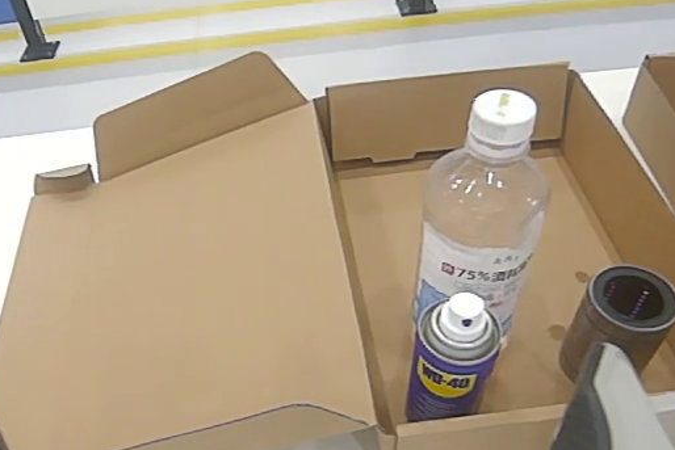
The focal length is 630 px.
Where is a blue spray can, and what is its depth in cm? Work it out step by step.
Position in the image: (449, 365)
Endpoints: (412, 353), (496, 364)
Span in pixels = sqrt((496 - 412)^2 + (364 - 353)^2) = 85 px
Physical span ≈ 4.3 cm
Depth = focal length * physical span / span in pixels = 630 * 4.3 / 85 = 31.9 cm
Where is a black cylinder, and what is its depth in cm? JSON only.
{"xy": [623, 324], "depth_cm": 34.8}
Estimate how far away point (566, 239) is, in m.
0.481
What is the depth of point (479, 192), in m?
0.318
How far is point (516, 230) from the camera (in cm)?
32.6
